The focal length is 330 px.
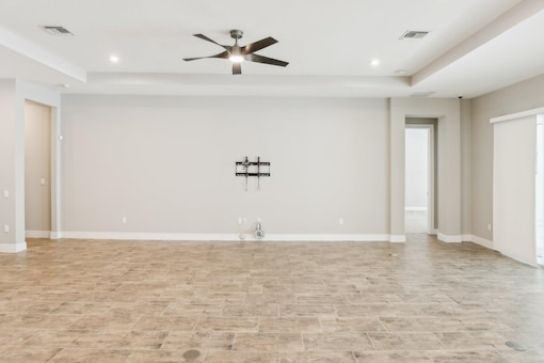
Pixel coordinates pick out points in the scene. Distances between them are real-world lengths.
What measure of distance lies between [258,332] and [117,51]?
4.10 metres

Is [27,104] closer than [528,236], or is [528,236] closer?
[528,236]

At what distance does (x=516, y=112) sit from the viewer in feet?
17.4

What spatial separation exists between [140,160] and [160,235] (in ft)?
5.12

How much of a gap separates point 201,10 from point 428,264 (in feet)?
15.5

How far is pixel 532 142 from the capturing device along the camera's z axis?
504 centimetres

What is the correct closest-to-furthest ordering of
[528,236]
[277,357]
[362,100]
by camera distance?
[277,357]
[528,236]
[362,100]

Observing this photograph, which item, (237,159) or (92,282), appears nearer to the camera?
(92,282)

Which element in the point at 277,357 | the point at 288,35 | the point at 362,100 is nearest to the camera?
the point at 277,357

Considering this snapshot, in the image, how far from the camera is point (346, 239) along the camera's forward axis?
6641 millimetres

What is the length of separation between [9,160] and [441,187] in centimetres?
808

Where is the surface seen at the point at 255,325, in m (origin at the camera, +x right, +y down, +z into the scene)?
(-0.15, 1.33, 3.12)

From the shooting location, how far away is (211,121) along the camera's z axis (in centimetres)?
660

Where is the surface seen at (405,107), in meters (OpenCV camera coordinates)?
(2.68, -1.49, 6.47)

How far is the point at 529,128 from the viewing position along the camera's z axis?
5.08 m

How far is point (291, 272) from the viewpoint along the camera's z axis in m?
4.68

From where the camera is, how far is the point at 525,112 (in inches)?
199

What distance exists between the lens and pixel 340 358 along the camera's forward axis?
2.60 meters

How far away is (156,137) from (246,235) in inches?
106

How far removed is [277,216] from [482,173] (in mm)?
4025

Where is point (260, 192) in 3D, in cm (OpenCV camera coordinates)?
(-22, 22, 664)

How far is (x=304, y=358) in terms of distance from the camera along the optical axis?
2601 mm
